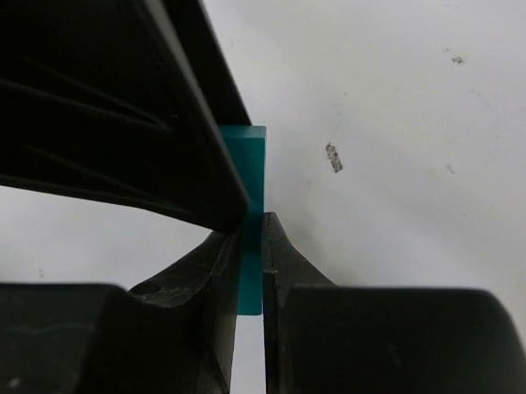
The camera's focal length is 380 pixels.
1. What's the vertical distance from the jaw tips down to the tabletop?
Around 236 millimetres.
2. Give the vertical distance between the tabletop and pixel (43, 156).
Around 305 millimetres.
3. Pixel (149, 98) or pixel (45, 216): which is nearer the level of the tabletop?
Pixel (45, 216).
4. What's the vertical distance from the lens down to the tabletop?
Around 384 millimetres.
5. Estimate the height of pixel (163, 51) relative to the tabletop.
Around 314 millimetres.
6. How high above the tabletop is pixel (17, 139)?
Around 309 millimetres.
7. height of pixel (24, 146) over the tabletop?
Around 307 millimetres.
